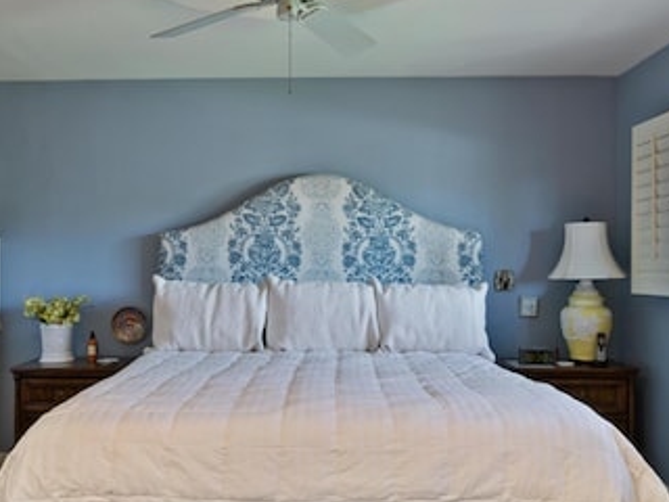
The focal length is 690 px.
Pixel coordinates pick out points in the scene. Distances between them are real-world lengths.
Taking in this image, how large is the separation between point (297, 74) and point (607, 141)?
1907 millimetres

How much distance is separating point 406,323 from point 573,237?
3.58 ft

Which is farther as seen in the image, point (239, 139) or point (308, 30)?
point (239, 139)

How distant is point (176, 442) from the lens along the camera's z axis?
1992 millimetres

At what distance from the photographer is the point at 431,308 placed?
12.1 feet

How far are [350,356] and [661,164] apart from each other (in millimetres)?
1795

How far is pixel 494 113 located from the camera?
4.21 m

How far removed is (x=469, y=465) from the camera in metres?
2.01

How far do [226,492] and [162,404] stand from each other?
15.3 inches

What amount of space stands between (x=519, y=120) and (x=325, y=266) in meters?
1.47

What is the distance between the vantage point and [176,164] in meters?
4.17

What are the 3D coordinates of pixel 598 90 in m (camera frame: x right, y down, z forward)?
(1.58, -0.96, 4.24)

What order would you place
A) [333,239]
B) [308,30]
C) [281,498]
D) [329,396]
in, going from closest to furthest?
1. [281,498]
2. [329,396]
3. [308,30]
4. [333,239]

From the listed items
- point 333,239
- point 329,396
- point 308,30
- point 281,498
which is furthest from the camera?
point 333,239

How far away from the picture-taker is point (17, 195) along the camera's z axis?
4149 mm

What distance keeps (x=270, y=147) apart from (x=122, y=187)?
0.95 m

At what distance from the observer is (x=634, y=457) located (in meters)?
2.17

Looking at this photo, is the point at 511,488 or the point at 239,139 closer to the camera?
the point at 511,488

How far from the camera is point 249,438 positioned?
2.01 m

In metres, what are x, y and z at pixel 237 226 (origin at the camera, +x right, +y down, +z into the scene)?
(-0.58, -0.14, 4.06)

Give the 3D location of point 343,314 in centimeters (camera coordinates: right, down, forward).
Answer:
(4, 34, 368)

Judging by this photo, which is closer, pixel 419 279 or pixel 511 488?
pixel 511 488

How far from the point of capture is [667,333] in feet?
11.9
